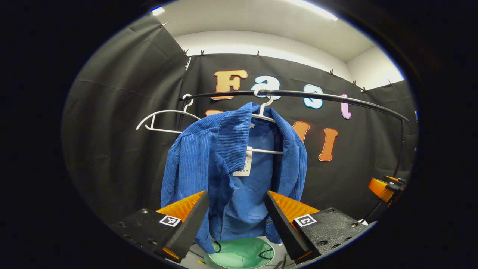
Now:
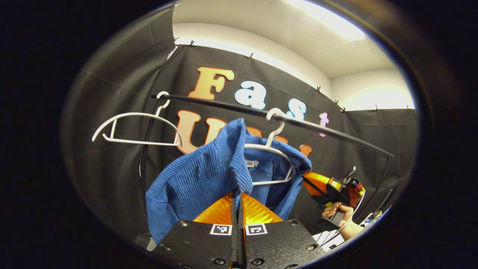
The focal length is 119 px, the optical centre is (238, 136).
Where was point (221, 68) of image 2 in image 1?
[234, 70]
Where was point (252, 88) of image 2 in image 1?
[266, 81]
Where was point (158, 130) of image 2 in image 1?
hidden
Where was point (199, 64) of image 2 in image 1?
[215, 70]
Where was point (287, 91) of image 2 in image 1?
[300, 79]
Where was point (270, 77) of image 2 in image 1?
[280, 69]
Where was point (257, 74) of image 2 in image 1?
[268, 69]
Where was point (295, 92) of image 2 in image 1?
[309, 78]
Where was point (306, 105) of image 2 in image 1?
[322, 89]
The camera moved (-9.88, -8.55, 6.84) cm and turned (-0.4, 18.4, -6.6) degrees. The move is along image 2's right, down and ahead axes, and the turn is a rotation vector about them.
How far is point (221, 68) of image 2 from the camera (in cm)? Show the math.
Match in image 1: (234, 70)
Lens distortion: too large to triangulate
Depth ≈ 76.2 cm
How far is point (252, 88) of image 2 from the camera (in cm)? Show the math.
Match in image 1: (266, 81)
Lens distortion: too large to triangulate
Depth ≈ 80.1 cm
